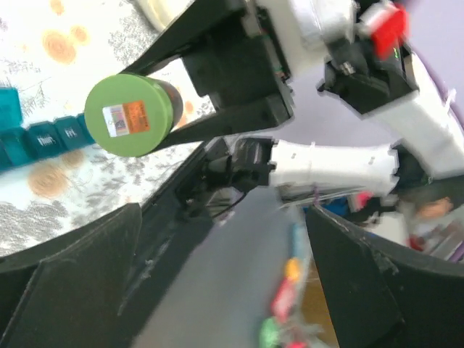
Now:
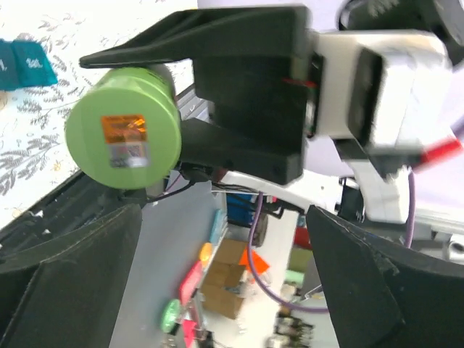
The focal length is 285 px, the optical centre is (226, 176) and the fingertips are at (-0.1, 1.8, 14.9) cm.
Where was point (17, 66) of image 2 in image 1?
[84, 131]
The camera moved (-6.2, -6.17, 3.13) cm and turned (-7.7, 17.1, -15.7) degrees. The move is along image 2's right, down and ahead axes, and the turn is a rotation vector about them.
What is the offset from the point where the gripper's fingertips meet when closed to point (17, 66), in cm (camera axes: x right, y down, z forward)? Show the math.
Match in image 1: (84, 131)
Lens distortion: small
With the camera's turn undone = (84, 131) rotated by (7.7, -17.1, 15.7) degrees = (-24, 14)
Disparity in y = 14 - 66 = -52 px
Pixels from centre = 14 - 176 = -162 px
Depth = (focal length * move down - pixels from centre * move ahead) / disparity = (285 * (-6.17) - (-162) * 3.13) / (-52) = (-1758.45 - (-507.06)) / (-52) = -1251.39 / (-52) = 24.1 cm
Right of the camera ~ -17.9 cm
Down from the camera ~ -9.4 cm
Offset = (right, down, depth) - fingertips = (-17.9, -9.4, 24.1) - (-0.1, 1.8, 14.9) = (-17.8, -11.2, 9.2) cm
Between the fingers? no
